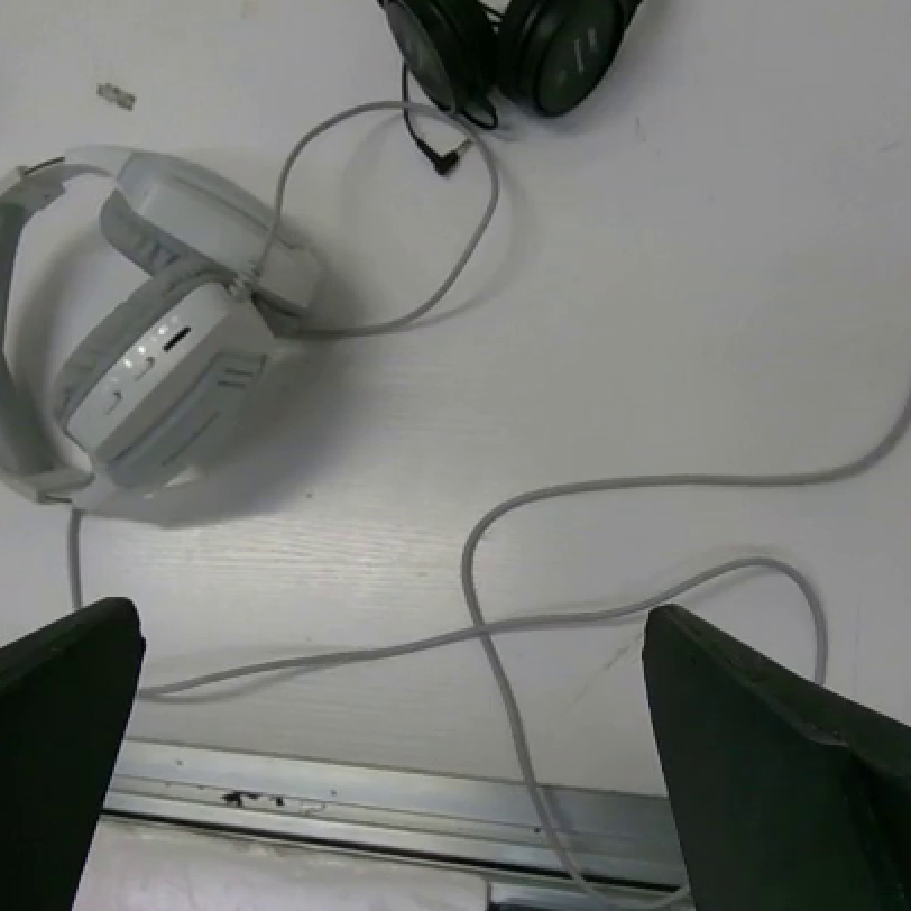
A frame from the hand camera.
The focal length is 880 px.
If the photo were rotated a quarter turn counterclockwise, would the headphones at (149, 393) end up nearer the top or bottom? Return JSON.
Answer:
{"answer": "bottom"}
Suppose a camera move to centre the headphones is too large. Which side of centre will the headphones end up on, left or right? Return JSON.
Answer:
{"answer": "right"}
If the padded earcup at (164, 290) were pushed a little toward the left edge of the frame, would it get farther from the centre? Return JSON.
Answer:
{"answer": "yes"}
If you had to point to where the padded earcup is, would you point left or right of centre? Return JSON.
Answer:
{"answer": "left"}
